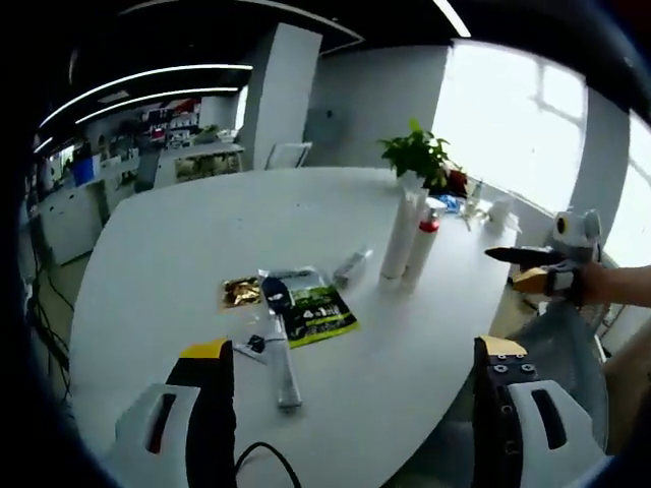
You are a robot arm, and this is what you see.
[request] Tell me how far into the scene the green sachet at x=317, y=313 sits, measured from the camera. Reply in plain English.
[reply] The green sachet at x=317, y=313 is at a depth of 303 millimeters.
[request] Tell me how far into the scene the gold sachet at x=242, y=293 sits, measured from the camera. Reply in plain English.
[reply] The gold sachet at x=242, y=293 is at a depth of 309 millimeters.
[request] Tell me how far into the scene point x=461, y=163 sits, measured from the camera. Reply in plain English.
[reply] Point x=461, y=163 is at a depth of 1953 millimeters.
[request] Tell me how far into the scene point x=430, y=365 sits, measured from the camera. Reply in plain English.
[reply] Point x=430, y=365 is at a depth of 247 millimeters.
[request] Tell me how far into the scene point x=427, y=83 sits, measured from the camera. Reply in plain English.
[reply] Point x=427, y=83 is at a depth of 1816 millimeters.
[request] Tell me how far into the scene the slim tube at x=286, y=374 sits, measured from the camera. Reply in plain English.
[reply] The slim tube at x=286, y=374 is at a depth of 188 millimeters.
